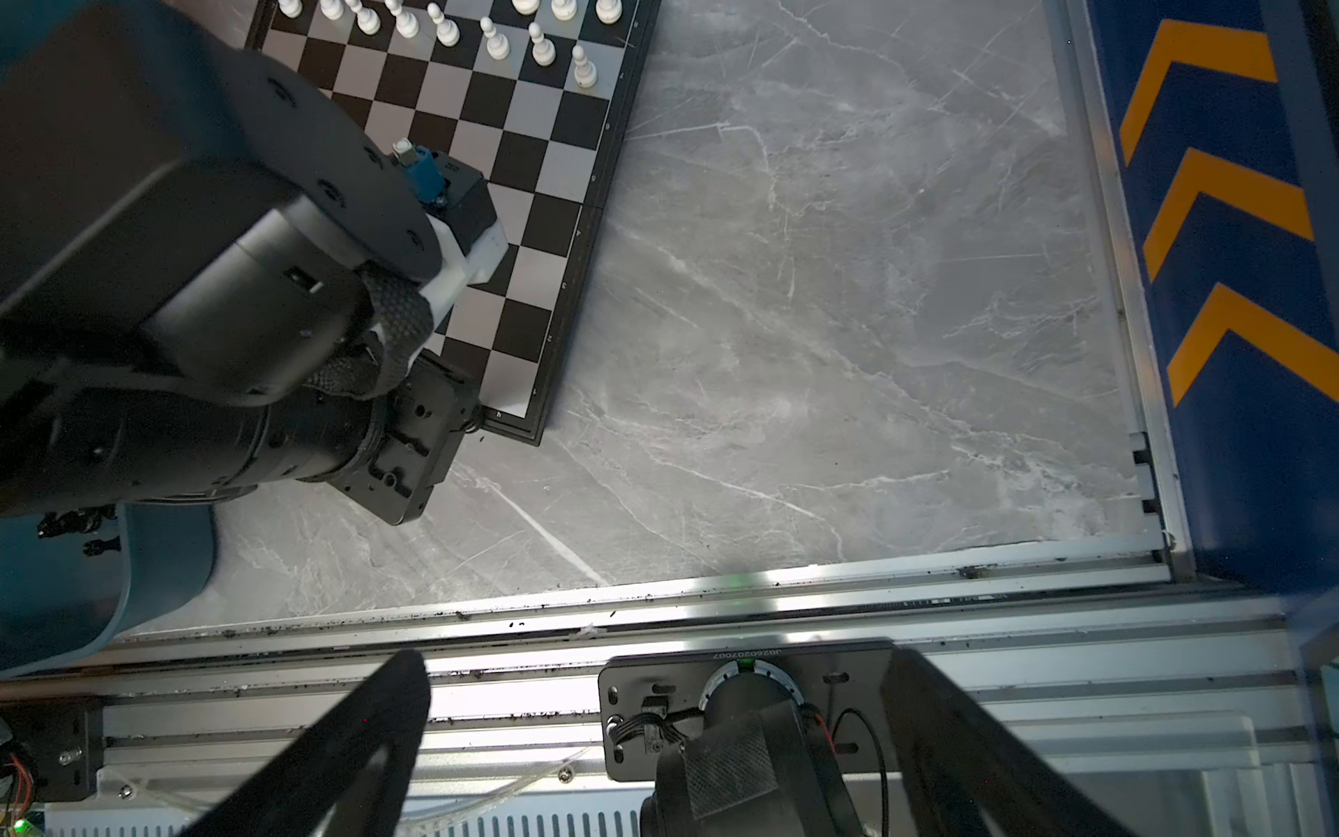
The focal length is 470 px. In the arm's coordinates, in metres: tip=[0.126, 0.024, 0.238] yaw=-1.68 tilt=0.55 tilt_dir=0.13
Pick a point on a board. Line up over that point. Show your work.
Board: pixel (509, 114)
Going straight down, the gripper lands at: (697, 506)
Offset right in the picture ≈ -0.130 m
Offset up in the picture ≈ 0.259 m
Picture right, in the arm's axes = (cos(yaw), sin(yaw)) = (cos(-1.68), sin(-1.68)) = (-0.109, -0.994)
Picture up, in the arm's axes = (-sin(yaw), cos(yaw)) = (0.994, -0.109)
Move = offset right × picture right + offset up × picture up = -0.130 × (-0.109, -0.994) + 0.259 × (0.994, -0.109) = (0.272, 0.101) m
Target = tip + move = (0.126, 0.024) + (0.272, 0.101) = (0.398, 0.125) m
Length of the move = √(0.272² + 0.101²) = 0.290 m
Lined up before moving (within 0.02 m)? 0.290 ≥ 0.02, so no
